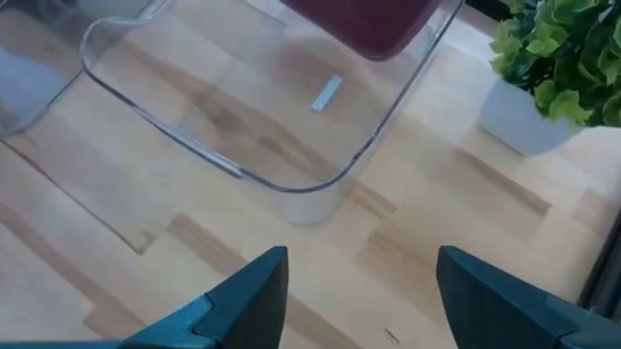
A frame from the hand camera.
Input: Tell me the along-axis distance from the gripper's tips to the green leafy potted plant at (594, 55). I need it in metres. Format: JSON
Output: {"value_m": 0.132}
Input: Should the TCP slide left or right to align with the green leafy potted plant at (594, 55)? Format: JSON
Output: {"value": "right"}
